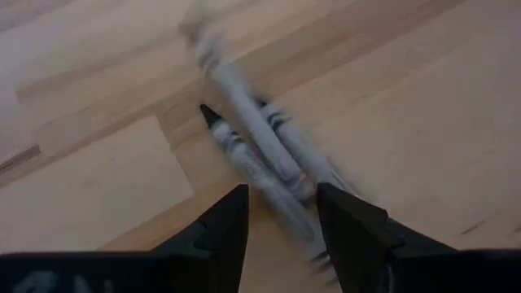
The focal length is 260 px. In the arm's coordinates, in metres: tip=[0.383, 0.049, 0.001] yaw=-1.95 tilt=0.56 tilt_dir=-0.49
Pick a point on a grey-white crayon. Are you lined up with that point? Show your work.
Grey-white crayon: at (301, 225)
Spot straight below the gripper: (285, 195)
Offset right in the image: about 0.007 m
Offset up in the image: about -0.012 m
Image right, in the arm's axes = (cos(yaw), sin(yaw)) = (cos(-1.95), sin(-1.95)) = (-0.370, -0.929)
Image up, in the arm's axes = (-sin(yaw), cos(yaw)) = (0.929, -0.370)
Move = offset right * image right + offset up * image up = 0.007 * (-0.370, -0.929) + (-0.012) * (0.929, -0.370) = (-0.014, -0.002) m
New position = tip + move = (0.383, 0.049) + (-0.014, -0.002) = (0.369, 0.047) m
Distance to move = sqrt((-0.014)^2 + (-0.002)^2) = 0.014 m
Lined up (within 0.02 m)? 0.014 < 0.02, so yes
